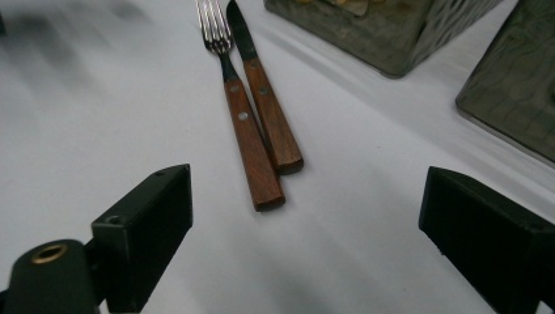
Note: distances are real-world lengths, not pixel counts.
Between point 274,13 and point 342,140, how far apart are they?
0.15m

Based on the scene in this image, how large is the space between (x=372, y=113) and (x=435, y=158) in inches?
1.83

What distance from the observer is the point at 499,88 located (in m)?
0.15

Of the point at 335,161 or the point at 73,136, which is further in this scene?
the point at 73,136

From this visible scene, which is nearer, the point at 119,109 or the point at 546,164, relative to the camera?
the point at 546,164

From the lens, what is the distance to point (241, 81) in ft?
0.64

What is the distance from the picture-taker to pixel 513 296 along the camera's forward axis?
0.06 metres

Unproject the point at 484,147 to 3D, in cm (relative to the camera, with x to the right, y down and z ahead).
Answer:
(12.0, -0.5, 16.3)

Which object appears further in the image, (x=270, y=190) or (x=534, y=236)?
(x=270, y=190)

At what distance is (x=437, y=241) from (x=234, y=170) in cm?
10.9

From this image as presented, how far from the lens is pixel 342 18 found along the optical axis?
200 millimetres

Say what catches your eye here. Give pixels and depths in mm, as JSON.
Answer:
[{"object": "fork", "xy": [253, 157], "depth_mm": 158}]

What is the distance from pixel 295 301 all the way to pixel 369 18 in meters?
0.17

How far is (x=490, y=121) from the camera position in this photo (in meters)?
0.17

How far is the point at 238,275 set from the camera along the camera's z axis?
0.435ft

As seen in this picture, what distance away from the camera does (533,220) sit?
0.06 meters

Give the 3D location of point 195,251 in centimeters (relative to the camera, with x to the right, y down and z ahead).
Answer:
(-4.0, 4.7, 14.0)

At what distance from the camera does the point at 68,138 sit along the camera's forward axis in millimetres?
190
